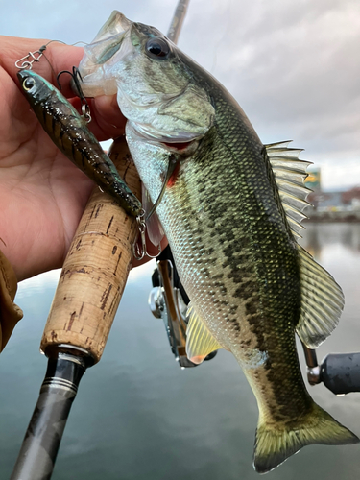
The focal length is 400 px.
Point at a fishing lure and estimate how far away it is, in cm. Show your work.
Pixel: (75, 137)
Edges: (21, 70), (138, 214)
Span in the image = sqrt((138 - 21)^2 + (214 - 70)^2) = 186 px
Physical span: about 8.1 cm
Depth = focal length * physical span / span in the image = 400 * 8.1 / 186 = 17.4 cm
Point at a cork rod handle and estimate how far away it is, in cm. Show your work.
Pixel: (95, 268)
Edges: (72, 345), (124, 139)
Span in the image = sqrt((124 - 72)^2 + (345 - 139)^2) = 212 px
Physical span: about 9.1 cm
Depth = focal length * physical span / span in the image = 400 * 9.1 / 212 = 17.2 cm
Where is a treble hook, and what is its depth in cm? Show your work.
Pixel: (78, 91)
Edges: (67, 70), (90, 121)
Span in the image = sqrt((90 - 67)^2 + (121 - 70)^2) = 56 px
Physical span: about 2.7 cm
Depth = focal length * physical span / span in the image = 400 * 2.7 / 56 = 19.3 cm
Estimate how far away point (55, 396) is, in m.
0.133
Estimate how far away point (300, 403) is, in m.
0.188
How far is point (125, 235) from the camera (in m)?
0.189
